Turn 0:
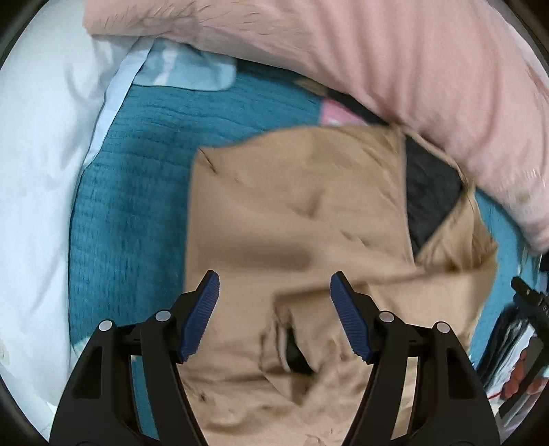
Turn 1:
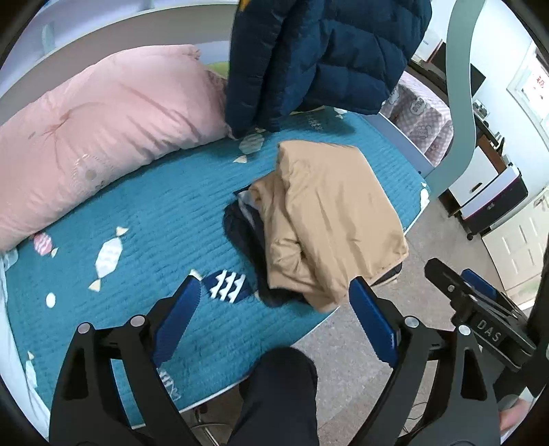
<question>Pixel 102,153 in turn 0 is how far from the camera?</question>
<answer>approximately 15.8 centimetres</answer>
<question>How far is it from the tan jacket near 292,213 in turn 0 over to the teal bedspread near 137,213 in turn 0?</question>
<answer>approximately 14.0 centimetres</answer>
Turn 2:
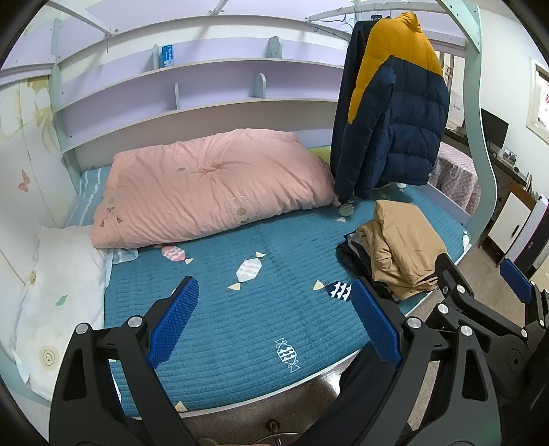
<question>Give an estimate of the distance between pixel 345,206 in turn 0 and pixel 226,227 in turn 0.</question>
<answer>approximately 10.1 centimetres</answer>
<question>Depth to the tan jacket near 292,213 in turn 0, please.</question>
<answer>approximately 16.7 centimetres</answer>
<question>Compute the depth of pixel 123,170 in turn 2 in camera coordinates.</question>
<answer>approximately 69.6 centimetres</answer>
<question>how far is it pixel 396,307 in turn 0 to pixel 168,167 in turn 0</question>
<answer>approximately 26.3 centimetres</answer>
